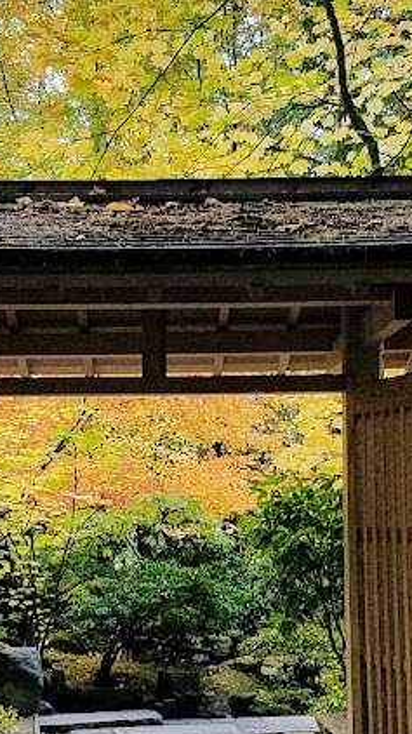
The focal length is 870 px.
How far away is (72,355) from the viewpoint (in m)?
5.16

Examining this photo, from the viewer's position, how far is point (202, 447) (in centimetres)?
1040

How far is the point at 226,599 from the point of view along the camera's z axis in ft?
40.6

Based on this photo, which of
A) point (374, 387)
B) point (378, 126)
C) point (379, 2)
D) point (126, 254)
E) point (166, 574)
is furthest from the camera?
point (166, 574)

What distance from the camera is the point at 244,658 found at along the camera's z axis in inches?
508

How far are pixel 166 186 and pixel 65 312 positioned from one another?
1.02 meters

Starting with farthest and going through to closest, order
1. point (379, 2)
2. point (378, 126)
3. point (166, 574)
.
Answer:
point (166, 574)
point (378, 126)
point (379, 2)

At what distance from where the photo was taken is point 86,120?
11.2 m

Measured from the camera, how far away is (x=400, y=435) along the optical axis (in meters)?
4.36

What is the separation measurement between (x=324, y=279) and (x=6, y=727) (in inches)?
267

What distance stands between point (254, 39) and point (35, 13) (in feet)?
11.2

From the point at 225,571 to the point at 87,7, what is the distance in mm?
7589

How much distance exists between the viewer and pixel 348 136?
990 cm

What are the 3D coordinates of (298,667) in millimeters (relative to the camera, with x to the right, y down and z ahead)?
(1281, 4148, 11729)

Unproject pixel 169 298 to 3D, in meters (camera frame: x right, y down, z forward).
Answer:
(-0.18, -0.31, 4.22)

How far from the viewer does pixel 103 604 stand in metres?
11.6

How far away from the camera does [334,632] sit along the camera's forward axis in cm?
824

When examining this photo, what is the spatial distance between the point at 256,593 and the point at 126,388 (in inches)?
325

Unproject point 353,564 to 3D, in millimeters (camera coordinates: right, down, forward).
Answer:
(784, 1054, 4600)

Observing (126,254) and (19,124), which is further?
(19,124)

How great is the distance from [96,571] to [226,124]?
20.6 feet

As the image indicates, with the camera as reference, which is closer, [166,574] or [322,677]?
[322,677]

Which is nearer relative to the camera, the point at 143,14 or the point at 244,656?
the point at 143,14
